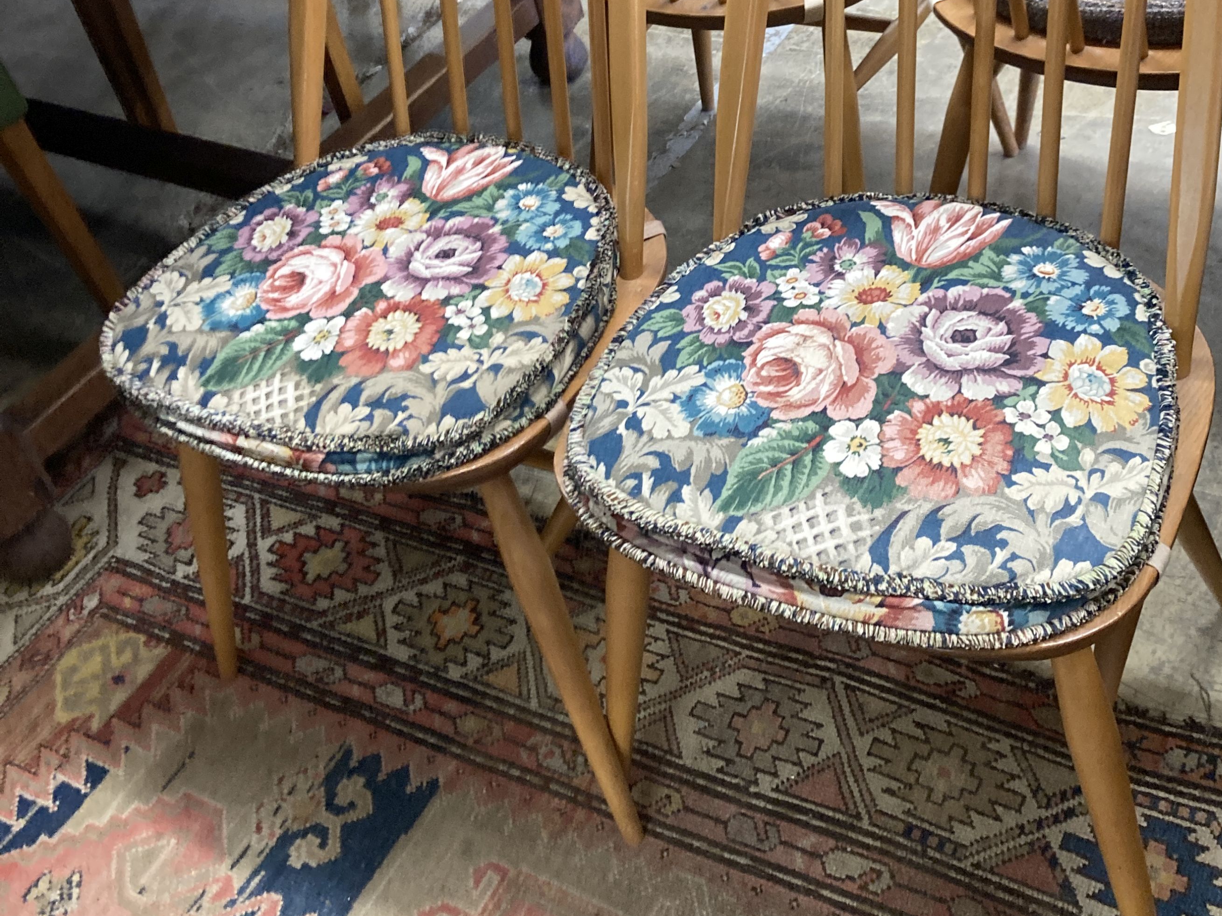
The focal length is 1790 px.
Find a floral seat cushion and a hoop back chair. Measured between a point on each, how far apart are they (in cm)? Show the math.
Floral seat cushion: at (889, 421), depth ~ 112.6 cm
Hoop back chair: at (908, 300), depth ~ 120.6 cm
Difference across the image ~ 7.8 cm
Depth difference = 120.6 - 112.6 = 8.0 cm
Distance = sqrt(difference across the image**2 + depth difference**2) = sqrt(7.8**2 + 8.0**2) = 11.2 cm
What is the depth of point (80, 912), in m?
1.42
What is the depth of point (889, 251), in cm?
124.8
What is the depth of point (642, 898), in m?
1.36
